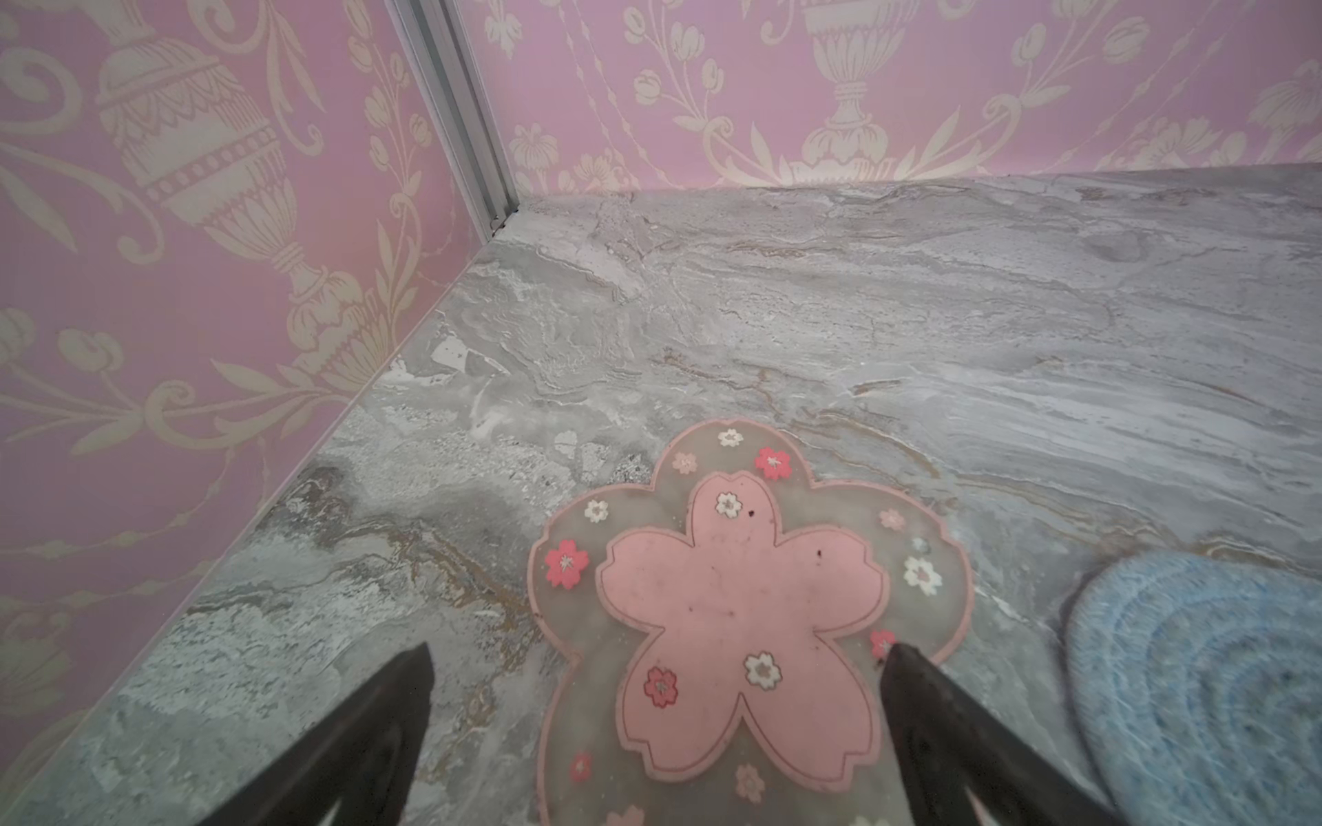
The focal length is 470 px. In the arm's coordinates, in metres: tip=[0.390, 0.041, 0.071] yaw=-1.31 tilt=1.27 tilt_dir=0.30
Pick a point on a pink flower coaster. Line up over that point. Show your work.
Pink flower coaster: at (727, 589)
Where the gripper would land: (675, 747)
Offset right in the picture ≈ 0.020 m
Offset up in the picture ≈ 0.043 m
Picture right, in the arm's axes = (cos(yaw), sin(yaw)) = (cos(-1.31), sin(-1.31)) = (0.258, -0.966)
Picture up, in the arm's axes = (-sin(yaw), cos(yaw)) = (0.966, 0.258)
Move = offset right · picture right + offset up · picture up = 0.020 · (0.258, -0.966) + 0.043 · (0.966, 0.258) = (0.047, -0.008) m
Target = tip + move = (0.390, 0.041) + (0.047, -0.008) = (0.437, 0.033) m
Distance to move = √(0.047² + (-0.008)²) = 0.048 m
Already lined up (within 0.02 m)? 0.048 ≥ 0.02, so no
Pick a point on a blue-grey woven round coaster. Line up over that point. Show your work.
Blue-grey woven round coaster: at (1191, 638)
Where the gripper would land: (675, 747)
Offset right in the picture ≈ 0.150 m
Offset up in the picture ≈ 0.018 m
Picture right, in the arm's axes = (cos(yaw), sin(yaw)) = (cos(-1.31), sin(-1.31)) = (0.258, -0.966)
Picture up, in the arm's axes = (-sin(yaw), cos(yaw)) = (0.966, 0.258)
Move = offset right · picture right + offset up · picture up = 0.150 · (0.258, -0.966) + 0.018 · (0.966, 0.258) = (0.056, -0.140) m
Target = tip + move = (0.390, 0.041) + (0.056, -0.140) = (0.446, -0.099) m
Distance to move = √(0.056² + (-0.140)²) = 0.151 m
Already lined up (within 0.02 m)? 0.151 ≥ 0.02, so no
